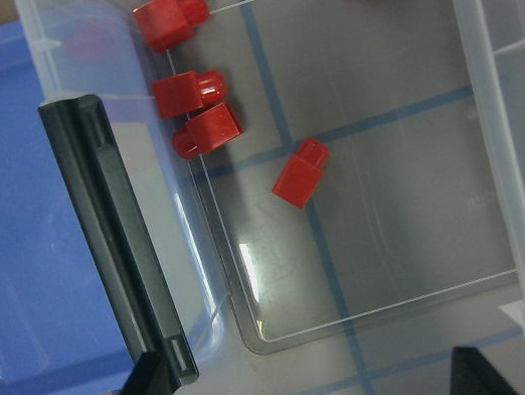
### With the red block at (302, 174) as the fixed target, is the blue tray at (33, 339) moved down or up in the image?
up

### Someone wants to drag the red block at (302, 174) to the blue tray at (33, 339). Do they drag it right or left in the picture?
left

